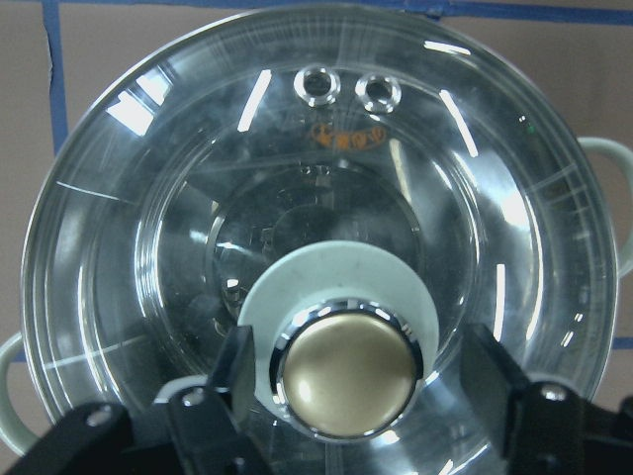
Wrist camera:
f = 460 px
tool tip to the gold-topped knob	30 millimetres
